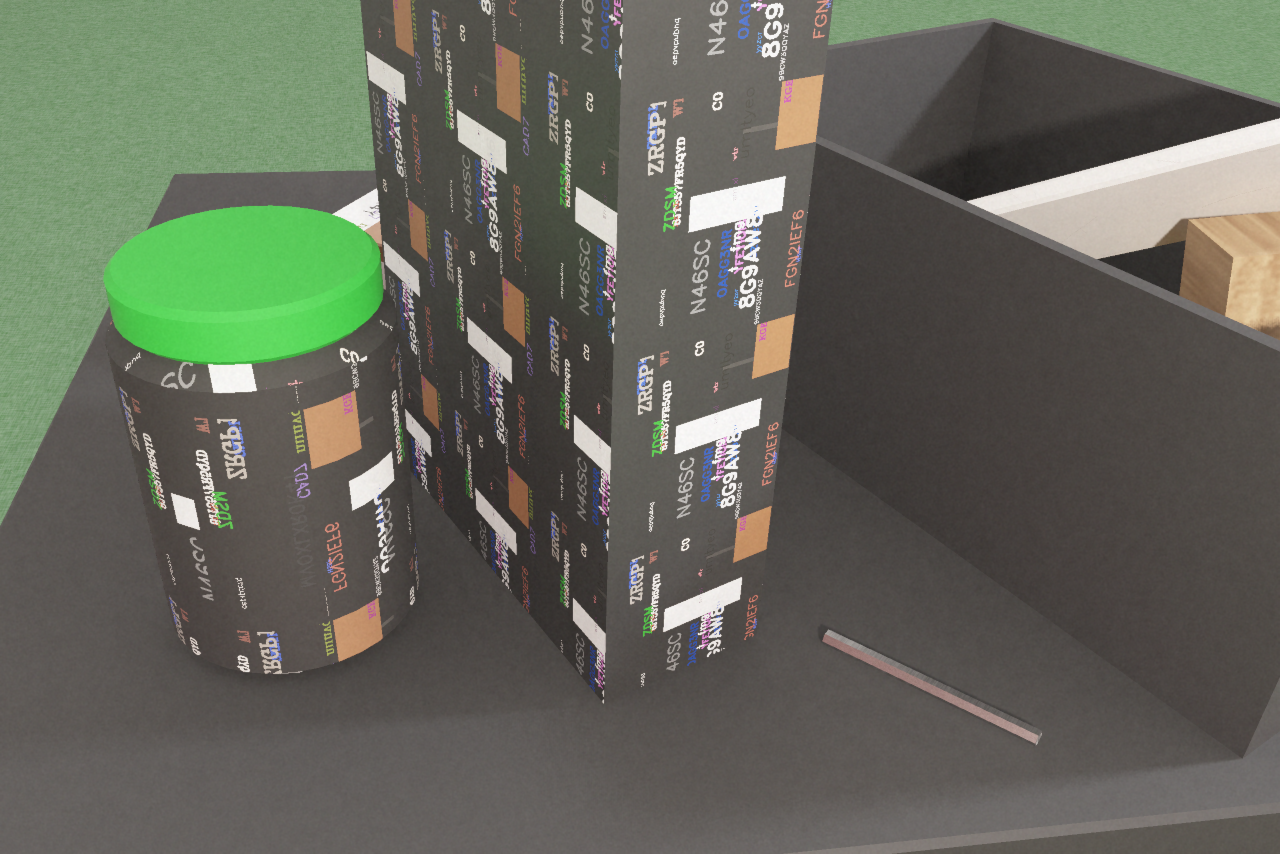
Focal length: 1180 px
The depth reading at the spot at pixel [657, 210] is 27 cm.
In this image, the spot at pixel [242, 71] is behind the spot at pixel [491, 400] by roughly 266 cm.
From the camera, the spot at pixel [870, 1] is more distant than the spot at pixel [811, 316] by 346 cm.
